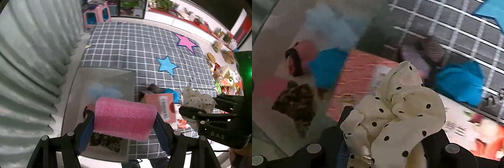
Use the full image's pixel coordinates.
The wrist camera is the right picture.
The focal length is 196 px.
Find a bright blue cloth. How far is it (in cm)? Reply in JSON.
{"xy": [328, 69], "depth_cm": 29.5}
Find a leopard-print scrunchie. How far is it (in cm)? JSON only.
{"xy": [296, 98], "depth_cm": 29.6}
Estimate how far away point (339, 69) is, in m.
0.293
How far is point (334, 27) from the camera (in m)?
0.339
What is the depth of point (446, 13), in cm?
34.1
